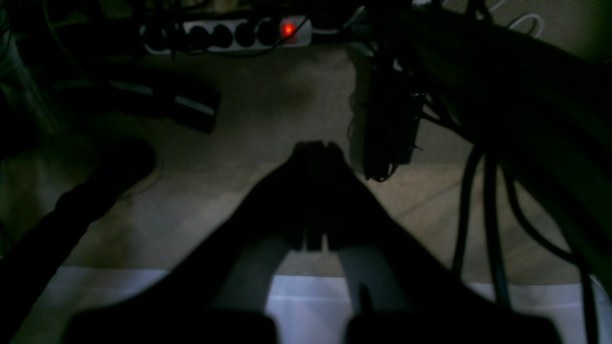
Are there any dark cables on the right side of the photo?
Yes, several
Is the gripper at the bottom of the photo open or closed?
It looks closed
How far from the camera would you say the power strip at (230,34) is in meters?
0.450 meters
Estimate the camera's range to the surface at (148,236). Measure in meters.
0.968 meters
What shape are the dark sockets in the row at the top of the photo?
Round
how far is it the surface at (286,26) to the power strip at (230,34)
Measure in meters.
0.100 meters
